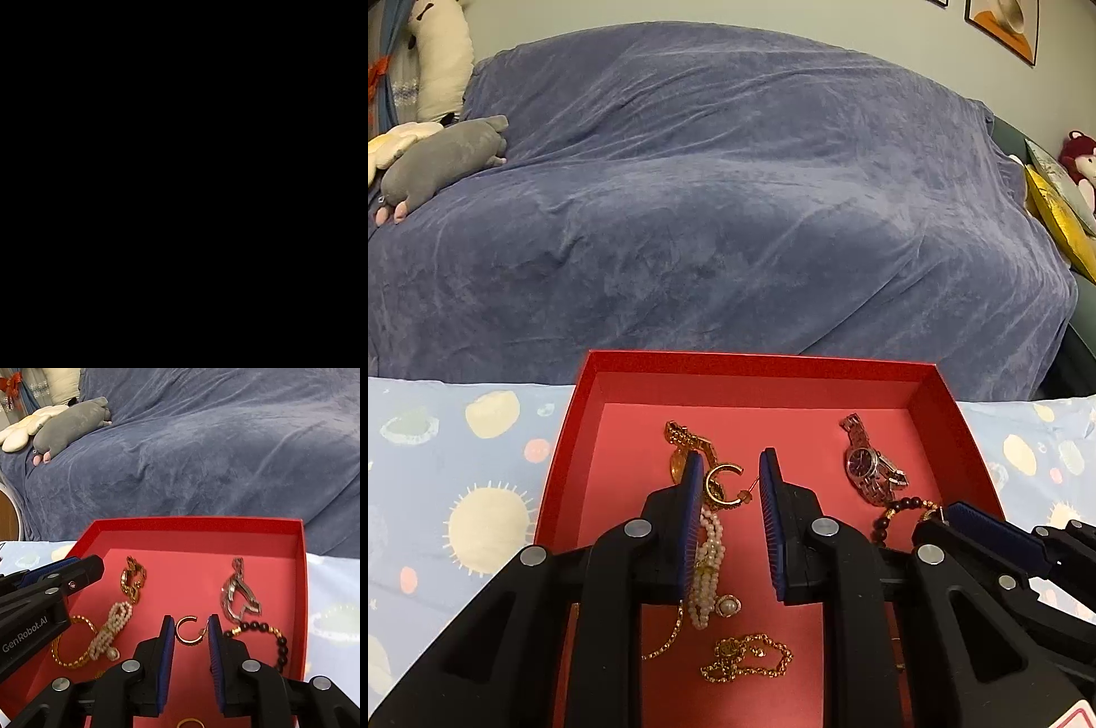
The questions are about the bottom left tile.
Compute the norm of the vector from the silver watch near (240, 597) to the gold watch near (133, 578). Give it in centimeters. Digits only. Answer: 11.7
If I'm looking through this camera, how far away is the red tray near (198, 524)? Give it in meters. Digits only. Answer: 0.230
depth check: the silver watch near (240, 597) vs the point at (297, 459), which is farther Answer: point at (297, 459)
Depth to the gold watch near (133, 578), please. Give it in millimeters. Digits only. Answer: 252
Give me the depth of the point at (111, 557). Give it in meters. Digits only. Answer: 0.293
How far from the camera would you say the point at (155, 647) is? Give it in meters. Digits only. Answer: 0.093
